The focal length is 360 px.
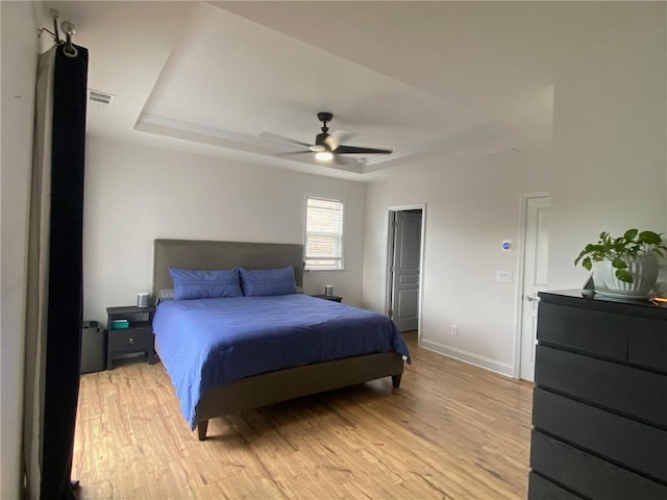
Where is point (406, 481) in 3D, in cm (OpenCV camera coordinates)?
(44, 140, 218)

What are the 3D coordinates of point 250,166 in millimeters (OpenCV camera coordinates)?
(-1151, -1165, 5035)

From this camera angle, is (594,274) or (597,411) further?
(594,274)

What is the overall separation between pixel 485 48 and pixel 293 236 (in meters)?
3.84

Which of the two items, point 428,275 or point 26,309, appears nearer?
point 26,309

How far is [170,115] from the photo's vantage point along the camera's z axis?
368cm

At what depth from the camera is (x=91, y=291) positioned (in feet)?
13.3

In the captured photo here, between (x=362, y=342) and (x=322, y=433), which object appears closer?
(x=322, y=433)

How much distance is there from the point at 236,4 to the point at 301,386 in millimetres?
2613

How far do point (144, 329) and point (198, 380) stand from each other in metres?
1.95

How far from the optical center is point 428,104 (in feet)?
10.4

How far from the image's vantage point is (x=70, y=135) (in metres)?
1.67

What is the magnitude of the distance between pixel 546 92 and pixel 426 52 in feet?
3.35

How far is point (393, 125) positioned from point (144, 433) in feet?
11.4

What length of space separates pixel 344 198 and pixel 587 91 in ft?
13.2

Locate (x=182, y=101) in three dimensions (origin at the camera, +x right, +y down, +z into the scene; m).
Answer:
(-1.37, -1.35, 3.29)

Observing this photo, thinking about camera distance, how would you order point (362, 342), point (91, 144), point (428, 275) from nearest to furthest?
point (362, 342) → point (91, 144) → point (428, 275)

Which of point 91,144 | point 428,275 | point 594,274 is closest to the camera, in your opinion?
point 594,274

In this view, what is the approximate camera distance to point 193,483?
2105mm

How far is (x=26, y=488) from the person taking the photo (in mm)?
1603

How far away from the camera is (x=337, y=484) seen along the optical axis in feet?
7.01

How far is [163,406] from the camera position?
3045 mm

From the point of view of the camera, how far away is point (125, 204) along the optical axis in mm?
4188
